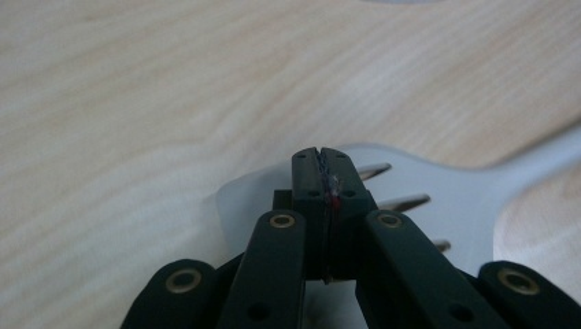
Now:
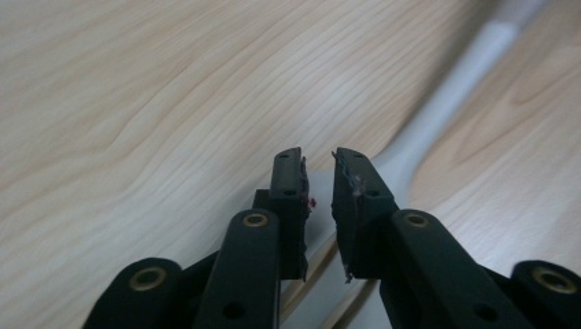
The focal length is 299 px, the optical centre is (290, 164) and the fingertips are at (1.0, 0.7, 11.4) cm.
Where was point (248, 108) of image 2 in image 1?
[348, 113]
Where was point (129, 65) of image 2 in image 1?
[227, 57]
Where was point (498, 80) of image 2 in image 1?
out of view
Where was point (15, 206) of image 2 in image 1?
[116, 187]
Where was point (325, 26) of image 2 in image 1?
[427, 37]
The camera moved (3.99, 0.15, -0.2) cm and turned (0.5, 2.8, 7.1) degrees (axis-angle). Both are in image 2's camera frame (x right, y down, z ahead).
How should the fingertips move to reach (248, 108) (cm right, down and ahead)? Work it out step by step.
In image 1: (348, 113)
Lens distortion: small
With the camera's turn undone = (348, 113) rotated by (-0.5, -2.8, -7.1) degrees = (326, 110)
Parallax in x = 326 - 248 = 78 px
Pixels from centre = 326 - 290 = 36 px
Depth = (focal length * move right - pixels from centre * move ahead) / parallax = (299 * 3.99 - 36 * (-0.2)) / 78 = (1193.01 - (-7.2)) / 78 = 1200.21 / 78 = 15.4 cm
Right of the camera = (x - centre x) * depth / focal length = (248 - 290) * 15.4 / 299 = -2.2 cm
Down from the camera = (y - centre y) * depth / focal length = (108 - 164) * 15.4 / 299 = -2.9 cm
From the fingertips = (right, down, depth) - fingertips = (-2.2, -2.9, 15.4) - (1.0, 0.7, 11.4) = (-3.2, -3.6, 4.0) cm
Between the fingers? no
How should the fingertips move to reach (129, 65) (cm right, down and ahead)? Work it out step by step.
In image 1: (227, 57)
Lens distortion: small
With the camera's turn undone = (227, 57) rotated by (-0.5, -2.8, -7.1) degrees = (199, 68)
Parallax in x = 199 - 129 = 70 px
Pixels from centre = 199 - 290 = -91 px
Depth = (focal length * move right - pixels from centre * move ahead) / parallax = (299 * 3.99 - (-91) * (-0.2)) / 70 = (1193.01 - 18.2) / 70 = 1174.81 / 70 = 16.8 cm
Right of the camera = (x - centre x) * depth / focal length = (129 - 290) * 16.8 / 299 = -9.0 cm
Down from the camera = (y - centre y) * depth / focal length = (65 - 164) * 16.8 / 299 = -5.6 cm
From the fingertips = (right, down, depth) - fingertips = (-9.0, -5.6, 16.8) - (1.0, 0.7, 11.4) = (-10.0, -6.3, 5.4) cm
Between the fingers? no
